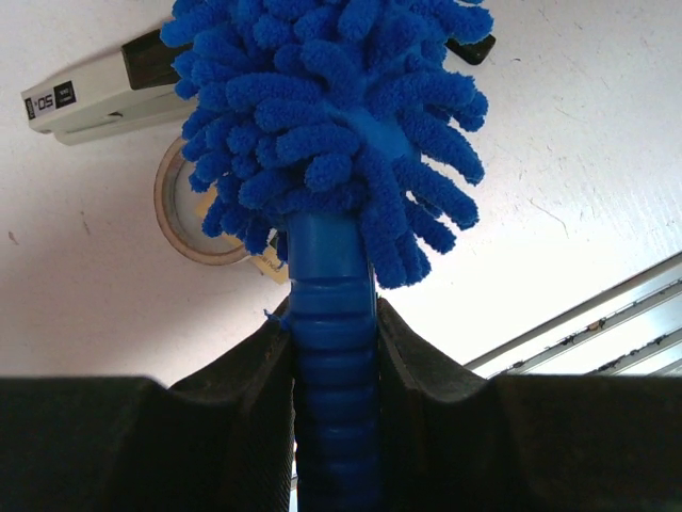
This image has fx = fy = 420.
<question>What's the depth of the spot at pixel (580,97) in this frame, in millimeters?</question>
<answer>270 mm</answer>
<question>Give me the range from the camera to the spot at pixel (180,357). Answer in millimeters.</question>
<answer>300 mm</answer>
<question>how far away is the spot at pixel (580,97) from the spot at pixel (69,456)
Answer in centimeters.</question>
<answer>32.0 cm</answer>
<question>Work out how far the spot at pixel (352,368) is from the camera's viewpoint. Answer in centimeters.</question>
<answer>11.4 cm</answer>
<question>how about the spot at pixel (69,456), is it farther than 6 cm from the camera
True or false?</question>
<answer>False</answer>
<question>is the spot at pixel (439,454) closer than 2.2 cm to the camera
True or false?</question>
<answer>False</answer>
